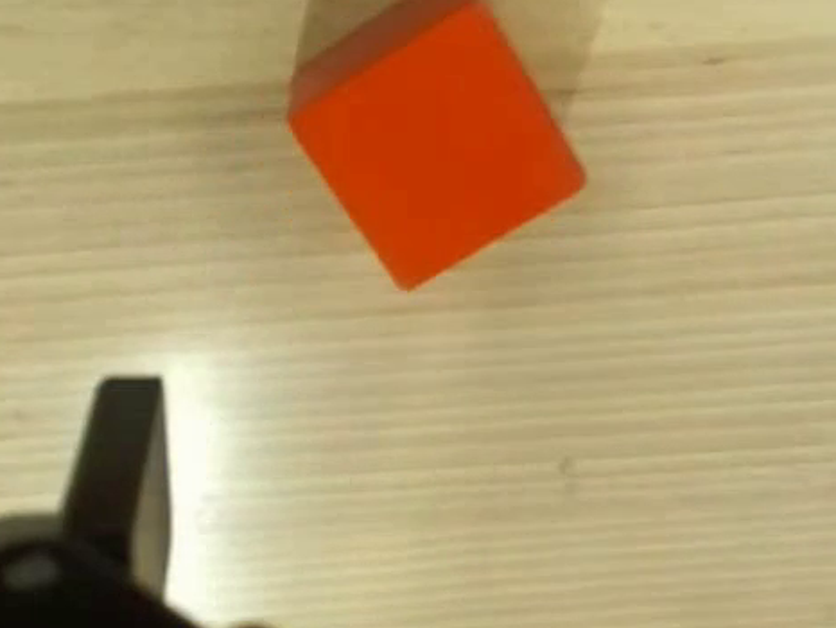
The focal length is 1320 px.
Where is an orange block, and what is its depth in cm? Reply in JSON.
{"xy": [417, 113], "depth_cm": 22.1}
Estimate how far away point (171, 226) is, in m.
0.247
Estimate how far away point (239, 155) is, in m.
0.241
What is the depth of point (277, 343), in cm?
25.6
